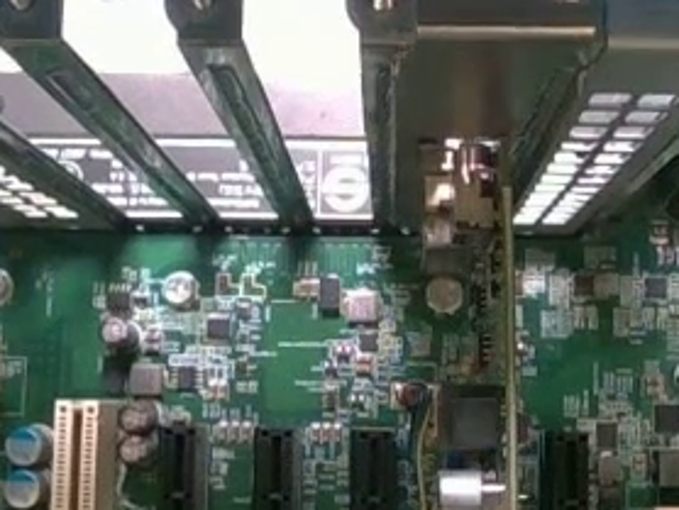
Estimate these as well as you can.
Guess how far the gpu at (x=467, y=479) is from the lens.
5.7 in.
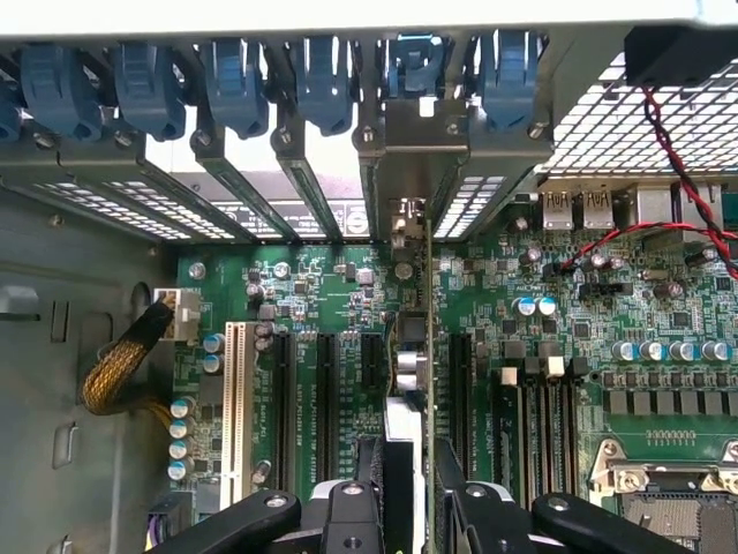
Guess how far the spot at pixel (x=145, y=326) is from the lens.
6.4 in.
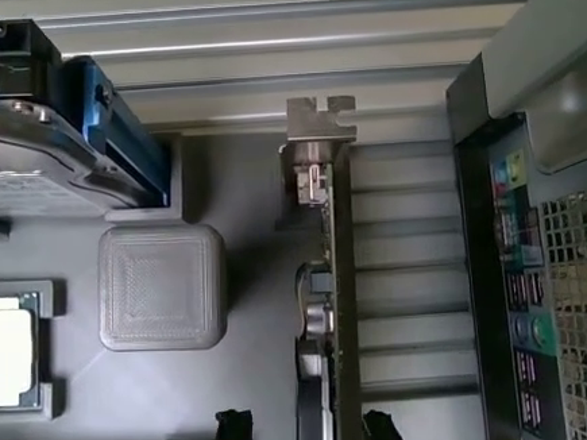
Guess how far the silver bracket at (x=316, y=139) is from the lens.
5.8 in.
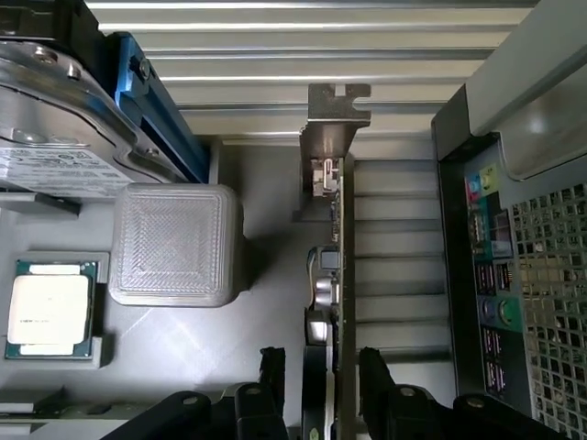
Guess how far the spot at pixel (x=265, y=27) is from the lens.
9.9 in.
